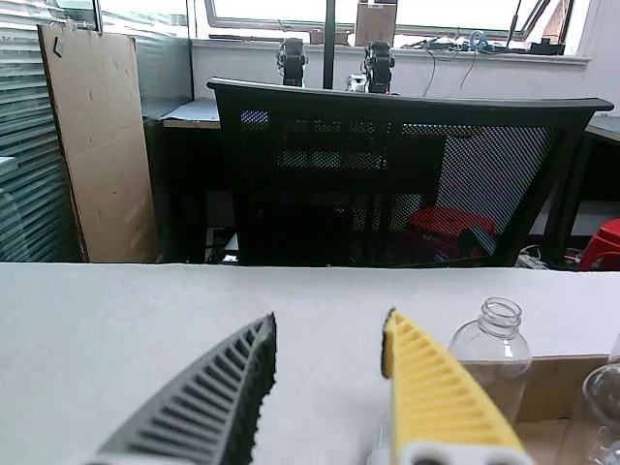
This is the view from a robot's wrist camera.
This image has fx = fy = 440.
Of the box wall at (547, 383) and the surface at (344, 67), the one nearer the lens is the box wall at (547, 383).
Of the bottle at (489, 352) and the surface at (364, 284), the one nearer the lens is the bottle at (489, 352).
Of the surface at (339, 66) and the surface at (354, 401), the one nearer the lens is the surface at (354, 401).
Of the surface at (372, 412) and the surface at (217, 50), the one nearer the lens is the surface at (372, 412).
